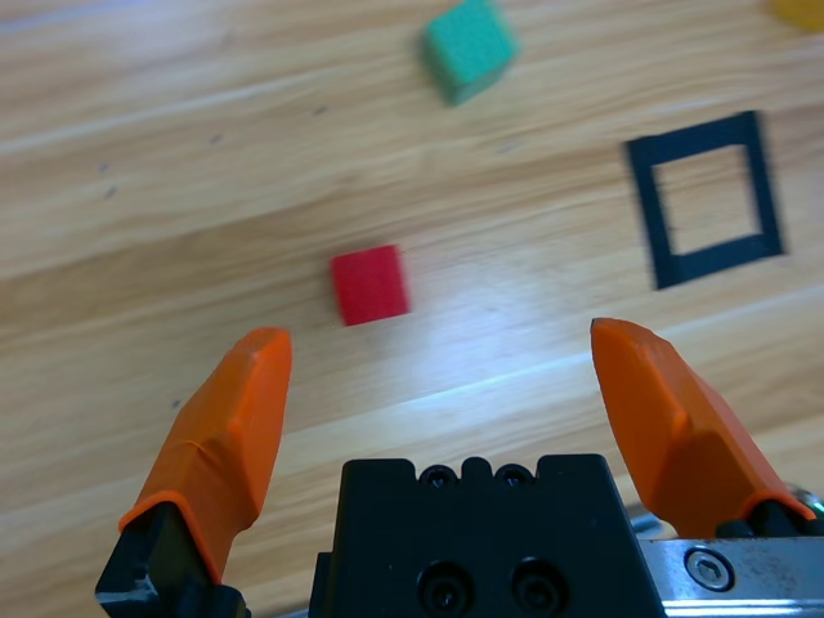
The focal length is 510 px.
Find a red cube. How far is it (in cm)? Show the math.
Position in the image: (370, 285)
Endpoints: (361, 249), (377, 320)
Size in pixels = sqrt((377 - 361)**2 + (320 - 249)**2) = 73 px
Actual size ~ 4.0 cm
Depth = focal length * actual size / size in pixels = 510 * 4.0 / 73 = 27.9 cm
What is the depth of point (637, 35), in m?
0.33
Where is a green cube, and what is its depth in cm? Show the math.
Position in the image: (470, 48)
Endpoints: (428, 72), (508, 24)
Size in pixels = sqrt((508 - 428)**2 + (72 - 24)**2) = 93 px
Actual size ~ 5.4 cm
Depth = focal length * actual size / size in pixels = 510 * 5.4 / 93 = 29.6 cm
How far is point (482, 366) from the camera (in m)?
0.34
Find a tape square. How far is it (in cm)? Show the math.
Position in the image: (707, 198)
Endpoints: (691, 127), (722, 271)
Size in pixels = sqrt((722 - 691)**2 + (271 - 127)**2) = 147 px
Actual size ~ 10.0 cm
Depth = focal length * actual size / size in pixels = 510 * 10.0 / 147 = 34.7 cm
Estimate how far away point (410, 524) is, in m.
0.07
